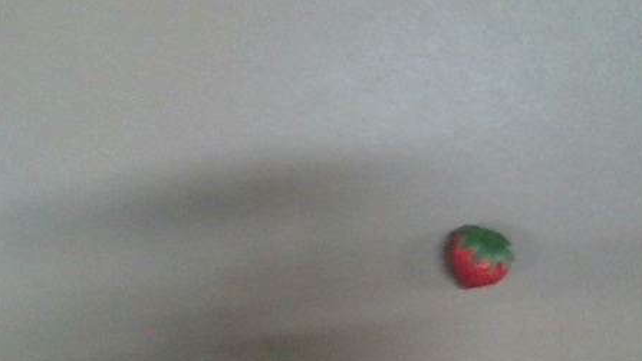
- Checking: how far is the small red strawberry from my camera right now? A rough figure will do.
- 29 cm
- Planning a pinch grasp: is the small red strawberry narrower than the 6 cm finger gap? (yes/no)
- Yes
